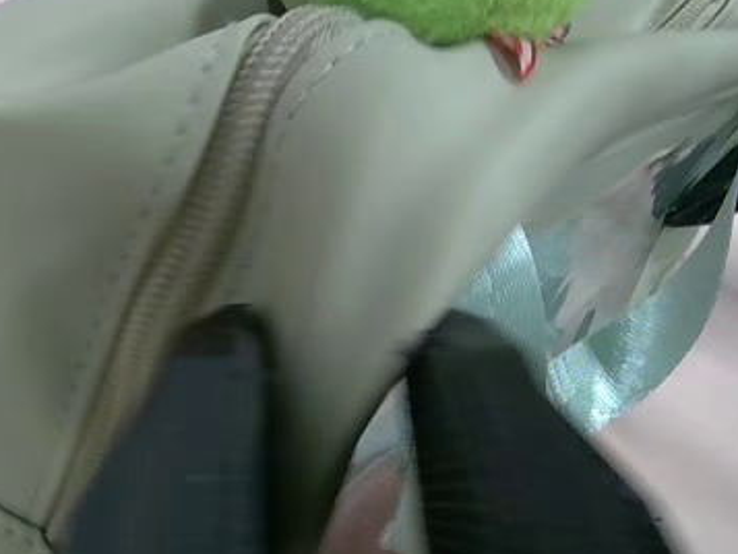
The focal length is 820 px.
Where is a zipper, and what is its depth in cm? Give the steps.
Position in the image: (166, 296)
Edges: (79, 434), (319, 7)
Span in pixels = sqrt((319 - 79)^2 + (434 - 7)^2) = 490 px
Actual span ≈ 6.6 cm
Distance = focal length * actual span / span in pixels = 820 * 6.6 / 490 = 11.0 cm
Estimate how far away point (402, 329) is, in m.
0.082
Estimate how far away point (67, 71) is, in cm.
11.6
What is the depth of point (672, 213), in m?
0.193
